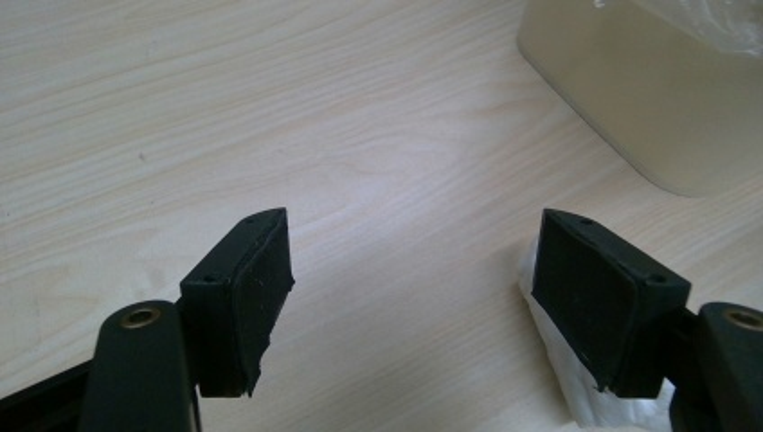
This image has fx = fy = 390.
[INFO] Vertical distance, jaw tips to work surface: 57mm
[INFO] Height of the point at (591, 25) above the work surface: 43mm
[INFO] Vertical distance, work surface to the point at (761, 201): 0mm
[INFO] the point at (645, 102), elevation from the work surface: 32mm
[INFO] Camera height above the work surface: 161mm
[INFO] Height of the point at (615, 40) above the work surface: 46mm
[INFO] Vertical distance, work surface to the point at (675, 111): 38mm
